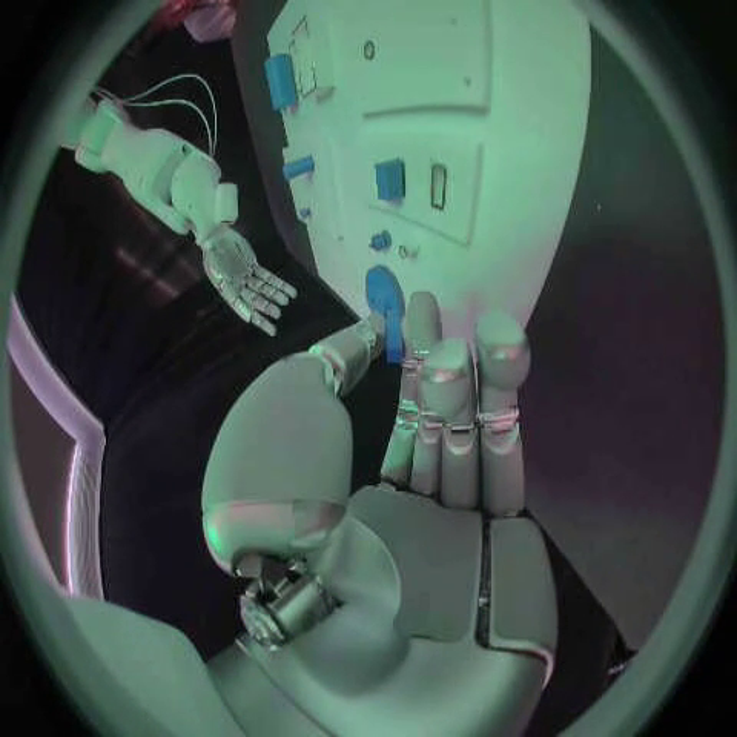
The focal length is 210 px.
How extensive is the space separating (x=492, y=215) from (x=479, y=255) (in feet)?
0.08

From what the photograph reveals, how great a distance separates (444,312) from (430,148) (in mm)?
107

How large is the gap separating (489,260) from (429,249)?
51mm

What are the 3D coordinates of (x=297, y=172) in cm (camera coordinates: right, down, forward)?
(-9.3, -20.0, 20.9)

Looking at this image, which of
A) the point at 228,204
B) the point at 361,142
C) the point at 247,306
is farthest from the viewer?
the point at 247,306

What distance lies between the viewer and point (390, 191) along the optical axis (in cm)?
13.3

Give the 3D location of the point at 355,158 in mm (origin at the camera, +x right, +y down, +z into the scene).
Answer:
(-15, -162, 160)

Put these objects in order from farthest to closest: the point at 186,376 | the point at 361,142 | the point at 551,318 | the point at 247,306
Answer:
the point at 186,376
the point at 247,306
the point at 361,142
the point at 551,318

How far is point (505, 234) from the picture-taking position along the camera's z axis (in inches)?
3.88

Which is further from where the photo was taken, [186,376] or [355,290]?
[186,376]

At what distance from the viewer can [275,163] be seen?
31.9 centimetres

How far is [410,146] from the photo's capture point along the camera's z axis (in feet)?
0.37

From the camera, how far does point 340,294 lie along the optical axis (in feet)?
1.14

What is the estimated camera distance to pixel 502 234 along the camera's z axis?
100mm

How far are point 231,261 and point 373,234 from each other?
0.21 metres

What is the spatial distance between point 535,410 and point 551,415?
0.01 m

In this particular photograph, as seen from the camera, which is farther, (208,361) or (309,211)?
(208,361)

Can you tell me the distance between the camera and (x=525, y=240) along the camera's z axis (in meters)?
0.09

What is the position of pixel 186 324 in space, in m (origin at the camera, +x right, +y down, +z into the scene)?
(-0.854, -0.169, 0.732)

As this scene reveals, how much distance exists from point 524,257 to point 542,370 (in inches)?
2.63

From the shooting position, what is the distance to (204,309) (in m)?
0.78

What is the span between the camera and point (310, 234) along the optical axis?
1.052 feet

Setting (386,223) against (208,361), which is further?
(208,361)
